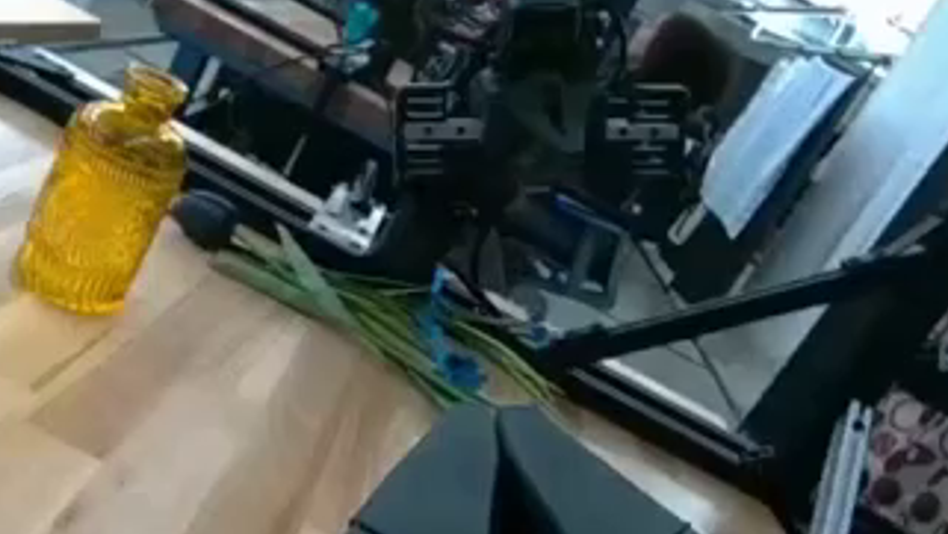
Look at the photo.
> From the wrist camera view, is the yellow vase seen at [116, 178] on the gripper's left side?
yes
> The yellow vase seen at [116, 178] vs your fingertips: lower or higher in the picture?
higher
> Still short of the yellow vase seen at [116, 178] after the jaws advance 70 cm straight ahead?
no
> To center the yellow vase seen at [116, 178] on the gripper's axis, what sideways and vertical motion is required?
left by 16.3 cm / down by 5.8 cm
